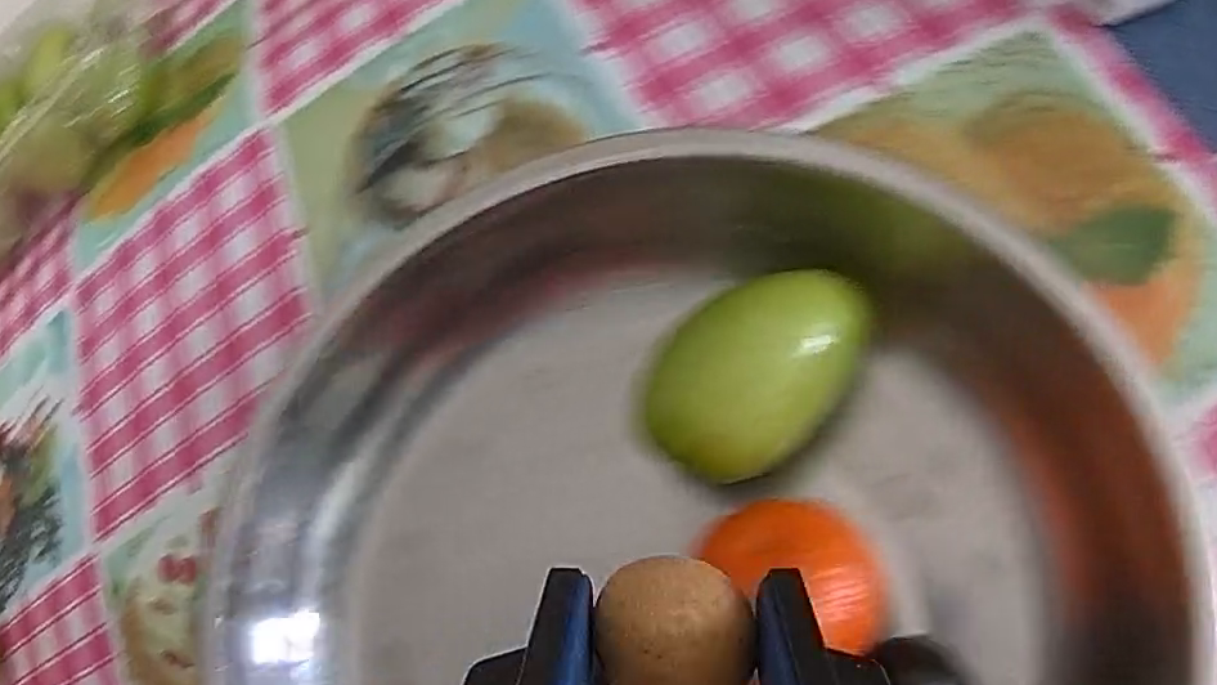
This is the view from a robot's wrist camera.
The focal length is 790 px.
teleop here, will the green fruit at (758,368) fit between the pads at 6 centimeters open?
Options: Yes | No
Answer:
Yes
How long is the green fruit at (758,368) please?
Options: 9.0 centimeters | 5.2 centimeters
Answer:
5.2 centimeters
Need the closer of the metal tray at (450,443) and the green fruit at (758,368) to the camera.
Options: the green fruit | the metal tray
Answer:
the green fruit
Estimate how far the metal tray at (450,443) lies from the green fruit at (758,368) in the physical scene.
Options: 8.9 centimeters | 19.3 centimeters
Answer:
8.9 centimeters
